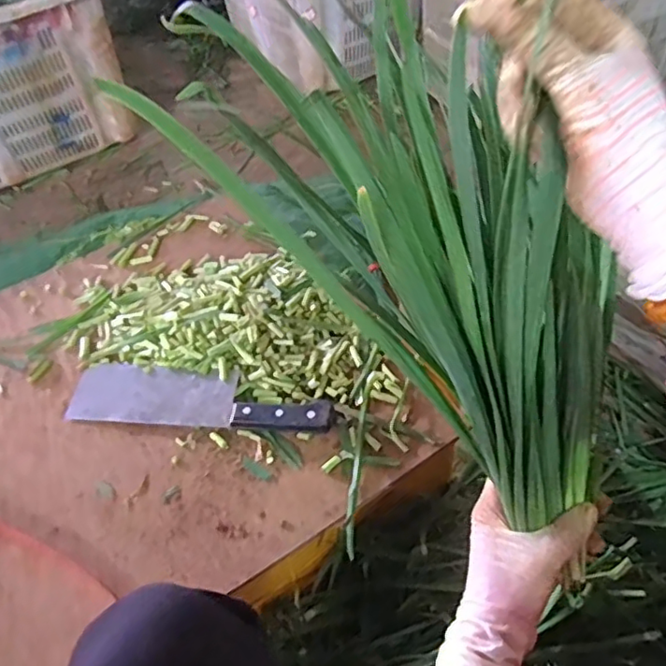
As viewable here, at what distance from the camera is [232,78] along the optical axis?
1670 millimetres

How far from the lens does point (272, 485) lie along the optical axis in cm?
54.9

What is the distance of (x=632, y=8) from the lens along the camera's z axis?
1.11m

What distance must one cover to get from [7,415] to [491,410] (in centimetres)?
49.8

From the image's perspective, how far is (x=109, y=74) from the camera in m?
1.41

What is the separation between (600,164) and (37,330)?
2.036 feet

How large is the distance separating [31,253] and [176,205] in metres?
0.30

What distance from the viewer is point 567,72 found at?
0.915ft

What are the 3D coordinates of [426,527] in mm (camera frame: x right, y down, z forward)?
(98, 204, 636)

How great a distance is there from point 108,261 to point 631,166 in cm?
64.4

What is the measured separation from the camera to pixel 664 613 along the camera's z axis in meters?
0.59

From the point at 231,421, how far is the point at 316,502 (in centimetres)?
11.5

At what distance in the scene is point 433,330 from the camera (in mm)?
339

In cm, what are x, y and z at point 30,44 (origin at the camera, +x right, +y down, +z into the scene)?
(-59.5, -56.8, 118.9)

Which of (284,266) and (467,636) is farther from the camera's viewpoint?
(284,266)

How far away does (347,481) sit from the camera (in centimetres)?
55.4

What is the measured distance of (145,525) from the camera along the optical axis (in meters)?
0.54

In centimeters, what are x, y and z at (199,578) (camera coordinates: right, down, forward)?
(-11.1, 20.4, 50.2)

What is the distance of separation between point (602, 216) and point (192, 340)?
0.44 meters

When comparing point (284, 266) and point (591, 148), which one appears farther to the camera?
point (284, 266)

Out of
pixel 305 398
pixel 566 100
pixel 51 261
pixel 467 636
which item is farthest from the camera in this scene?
pixel 51 261

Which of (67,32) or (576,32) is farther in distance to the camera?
(67,32)

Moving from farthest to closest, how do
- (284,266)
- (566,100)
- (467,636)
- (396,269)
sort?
(284,266)
(467,636)
(396,269)
(566,100)
